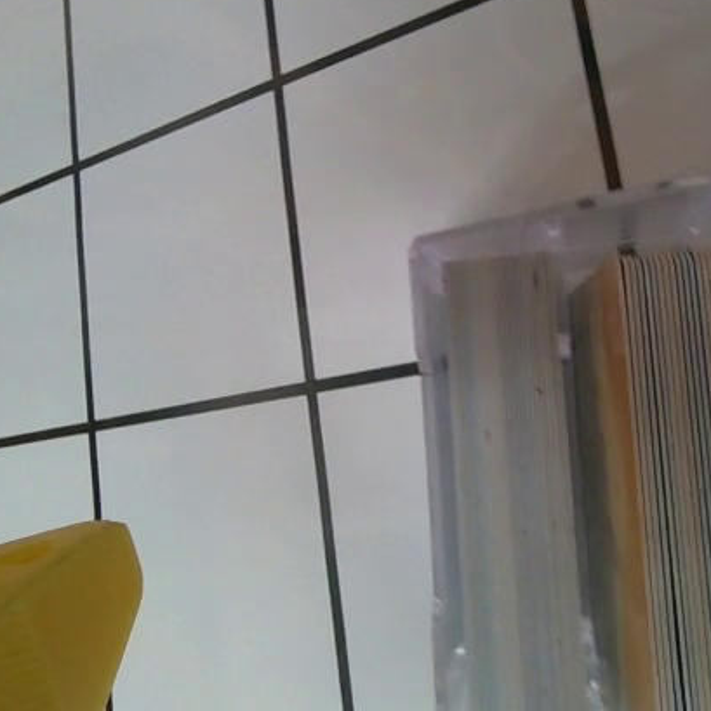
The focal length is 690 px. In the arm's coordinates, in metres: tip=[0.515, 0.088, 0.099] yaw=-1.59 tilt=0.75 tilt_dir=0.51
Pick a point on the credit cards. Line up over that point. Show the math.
Credit cards: at (694, 468)
Going straight down, the gripper lands at: (526, 527)
Error right in the image ≈ 0.027 m
Error up in the image ≈ 0.011 m
Image right, in the arm's axes = (cos(yaw), sin(yaw)) = (cos(-1.59), sin(-1.59)) = (-0.019, -1.000)
Image up, in the arm's axes = (-sin(yaw), cos(yaw)) = (1.000, -0.019)
Move = error right · image right + error up · image up = 0.027 · (-0.019, -1.000) + 0.011 · (1.000, -0.019) = (0.010, -0.027) m
Target = tip + move = (0.515, 0.088) + (0.010, -0.027) = (0.525, 0.061) m
Distance to move = √(0.010² + (-0.027)²) = 0.029 m
Lined up to begin with (within 0.02 m)? 0.029 ≥ 0.02, so no
